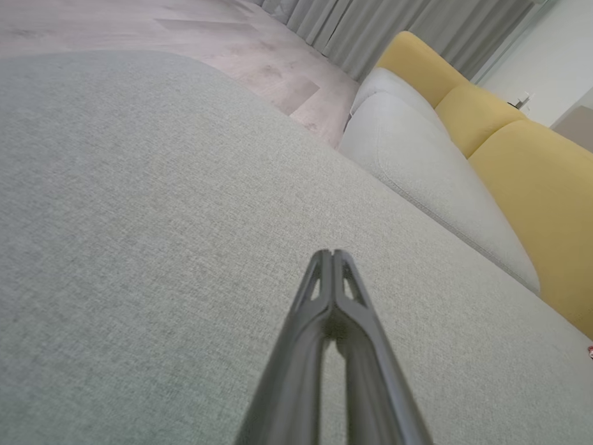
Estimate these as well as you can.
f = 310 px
Where along the depth axis is the surface at (420, 336), counting from the camera? Use centimetres.
23.3 cm.
Which has the lower depth value, the surface at (69, 205) or the surface at (57, 79)?
The surface at (69, 205).
Estimate the distance between the camera and the surface at (465, 39). Use centimetres.
304.9 cm.
In this image, which is closer: the surface at (203, 118) or the surface at (195, 405)?
The surface at (195, 405).
Camera-to-surface at (486, 328) range? Use centimetres.
28.6 cm.
